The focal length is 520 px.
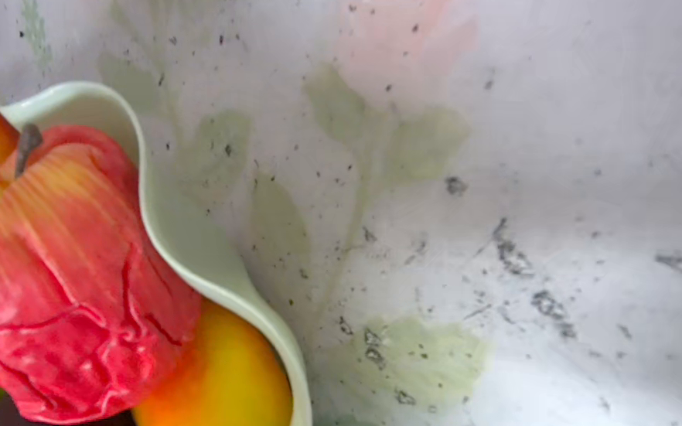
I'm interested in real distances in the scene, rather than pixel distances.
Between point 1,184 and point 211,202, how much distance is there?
8.7 centimetres

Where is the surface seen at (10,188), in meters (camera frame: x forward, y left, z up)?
(0.112, 0.074, 0.005)

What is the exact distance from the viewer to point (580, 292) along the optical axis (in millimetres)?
128

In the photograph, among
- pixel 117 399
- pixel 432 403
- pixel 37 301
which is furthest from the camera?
pixel 432 403

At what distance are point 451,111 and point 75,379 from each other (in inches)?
4.53

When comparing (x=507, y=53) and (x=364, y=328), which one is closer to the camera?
(x=507, y=53)

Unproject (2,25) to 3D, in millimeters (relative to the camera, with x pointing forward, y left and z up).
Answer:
(277, 179, 90)

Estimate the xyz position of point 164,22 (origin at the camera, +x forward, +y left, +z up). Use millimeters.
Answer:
(202, 67, 64)

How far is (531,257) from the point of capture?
5.28 inches

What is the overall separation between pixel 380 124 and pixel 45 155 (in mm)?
87

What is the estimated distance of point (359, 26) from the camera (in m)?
0.155

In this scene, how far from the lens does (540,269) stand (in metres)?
0.133

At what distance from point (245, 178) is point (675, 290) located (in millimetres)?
129

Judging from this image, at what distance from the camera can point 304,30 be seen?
0.545 feet

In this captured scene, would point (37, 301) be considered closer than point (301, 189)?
Yes

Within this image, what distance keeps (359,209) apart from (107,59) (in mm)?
138

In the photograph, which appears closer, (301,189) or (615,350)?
(615,350)

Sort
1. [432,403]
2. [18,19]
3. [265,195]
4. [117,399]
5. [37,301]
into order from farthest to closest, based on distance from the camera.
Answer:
[18,19], [265,195], [432,403], [117,399], [37,301]

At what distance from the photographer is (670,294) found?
11.8cm

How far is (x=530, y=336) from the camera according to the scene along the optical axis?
0.136 metres

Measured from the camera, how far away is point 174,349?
0.132 m

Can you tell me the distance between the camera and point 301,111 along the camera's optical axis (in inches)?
6.68

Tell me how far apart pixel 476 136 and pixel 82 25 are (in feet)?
0.603
